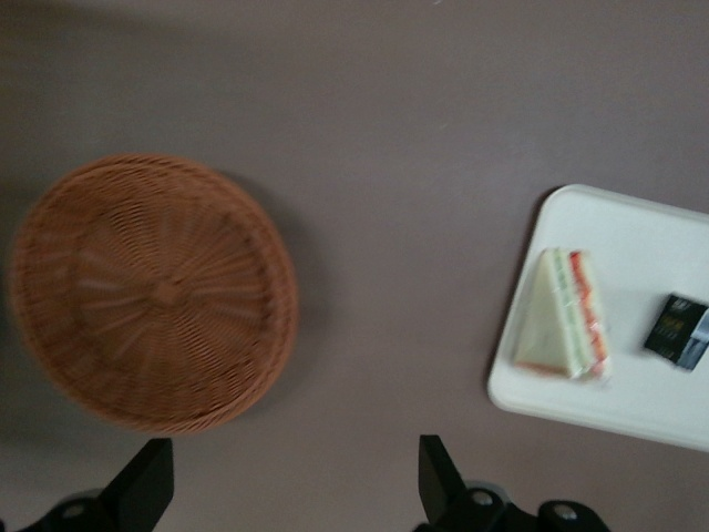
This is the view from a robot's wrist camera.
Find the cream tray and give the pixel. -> <632, 238>
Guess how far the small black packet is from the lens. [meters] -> 0.461 m
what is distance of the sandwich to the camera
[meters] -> 0.430 m
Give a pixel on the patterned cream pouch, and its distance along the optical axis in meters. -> I'd need a view that shows the patterned cream pouch, and this one doesn't.
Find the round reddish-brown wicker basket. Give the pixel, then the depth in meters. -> <150, 290>, 0.475 m
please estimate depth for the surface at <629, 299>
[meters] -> 0.487 m
